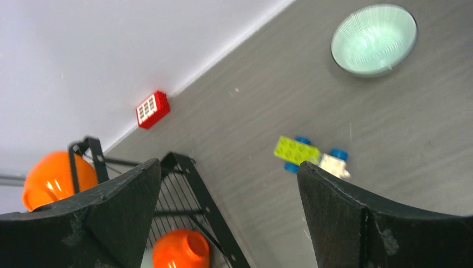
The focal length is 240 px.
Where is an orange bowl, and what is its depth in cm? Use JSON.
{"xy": [181, 250], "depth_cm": 40.7}
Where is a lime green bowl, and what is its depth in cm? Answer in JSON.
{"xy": [373, 40], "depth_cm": 39.1}
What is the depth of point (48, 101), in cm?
57.2
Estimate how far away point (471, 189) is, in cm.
30.1
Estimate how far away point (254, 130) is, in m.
0.499
